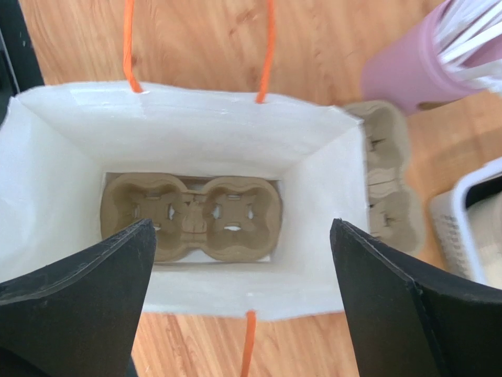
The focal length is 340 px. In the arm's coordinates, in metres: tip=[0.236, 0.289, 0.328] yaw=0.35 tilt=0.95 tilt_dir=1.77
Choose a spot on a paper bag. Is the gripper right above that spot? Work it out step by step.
Paper bag: at (54, 149)
Where the gripper would land: (205, 214)
Offset right in the image ~ -0.115 m
Offset up in the image ~ 0.050 m
Image right, in the arm's axes = (cos(yaw), sin(yaw)) = (cos(0.35), sin(0.35)) = (0.939, 0.343)
Image up, in the arm's axes = (-sin(yaw), cos(yaw)) = (-0.343, 0.939)
Move = offset right * image right + offset up * image up = -0.115 * (0.939, 0.343) + 0.050 * (-0.343, 0.939) = (-0.125, 0.008) m
New position = tip + move = (0.236, 0.289) + (-0.125, 0.008) = (0.111, 0.297) m
Distance to move = sqrt((-0.125)**2 + 0.008**2) = 0.125 m
Lined up (within 0.02 m)? 0.125 >= 0.02, so no
